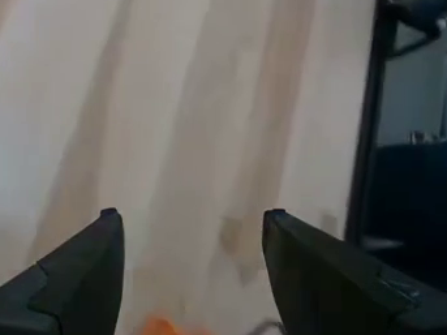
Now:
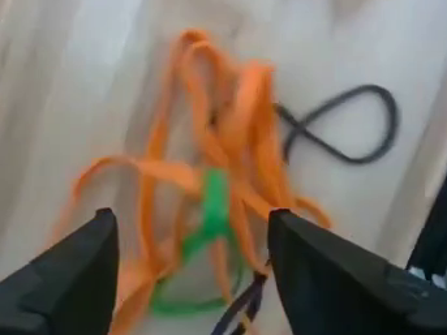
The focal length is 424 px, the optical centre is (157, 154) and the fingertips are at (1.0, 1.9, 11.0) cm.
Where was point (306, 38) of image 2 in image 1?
[228, 300]
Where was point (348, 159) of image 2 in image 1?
out of view
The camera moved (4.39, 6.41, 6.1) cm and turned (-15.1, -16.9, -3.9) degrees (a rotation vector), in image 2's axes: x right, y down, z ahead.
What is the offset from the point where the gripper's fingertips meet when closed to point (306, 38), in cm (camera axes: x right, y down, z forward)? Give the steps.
Same point in image 1: (228, 300)
Lens distortion: small
With the camera's turn undone = (228, 300) rotated by (15.1, 16.9, 3.9) degrees = (352, 199)
Shift in y = 199 - 38 = 161 px
Pixels from centre = 199 - 154 = 45 px
Depth = (focal length · move down - pixels from centre · move ahead) / shift = (424 · 6.41 - 45 · 6.1) / 161 = (2717.84 - 274.5) / 161 = 2443.34 / 161 = 15.2 cm
Right of the camera = (x - centre x) · depth / focal length = (306 - 157) · 15.2 / 424 = 5.3 cm
Down from the camera = (y - centre y) · depth / focal length = (38 - 154) · 15.2 / 424 = -4.2 cm
From the fingertips = (right, down, depth) - fingertips = (5.3, -4.2, 15.2) - (1.0, 1.9, 11.0) = (4.3, -6.1, 4.2) cm
Between the fingers? no
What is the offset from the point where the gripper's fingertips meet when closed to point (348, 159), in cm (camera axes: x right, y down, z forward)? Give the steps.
Same point in image 1: out of view, so can't triangulate
Depth ≈ 16.3 cm
Right of the camera = (x - centre x) · depth / focal length = (348 - 157) · 16.3 / 424 = 7.3 cm
Down from the camera = (y - centre y) · depth / focal length = (159 - 154) · 16.3 / 424 = 0.2 cm
From the fingertips = (right, down, depth) - fingertips = (7.3, 0.2, 16.3) - (1.0, 1.9, 11.0) = (6.3, -1.7, 5.3) cm
Between the fingers? no
